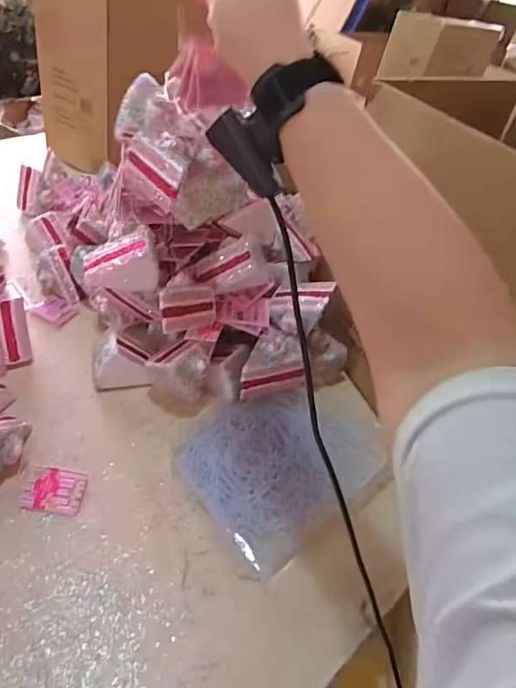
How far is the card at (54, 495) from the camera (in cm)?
49.9
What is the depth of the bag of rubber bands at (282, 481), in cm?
54.5
